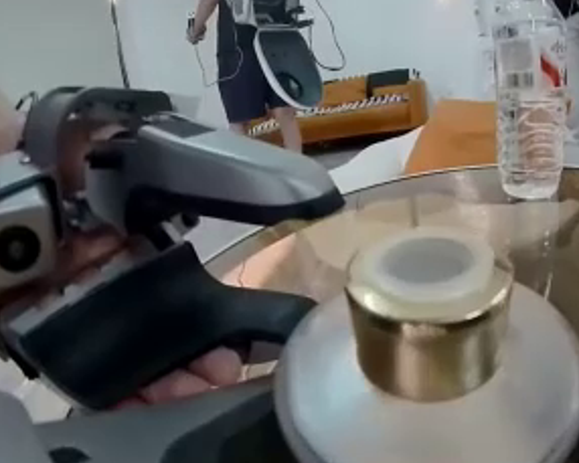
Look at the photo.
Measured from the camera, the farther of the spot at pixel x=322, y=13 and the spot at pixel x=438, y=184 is the spot at pixel x=322, y=13.
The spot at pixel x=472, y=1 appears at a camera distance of 2.17 meters.
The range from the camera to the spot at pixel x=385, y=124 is 2.59 meters.
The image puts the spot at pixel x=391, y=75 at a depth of 2.87 meters.
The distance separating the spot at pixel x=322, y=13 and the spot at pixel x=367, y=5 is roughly 0.50 meters.
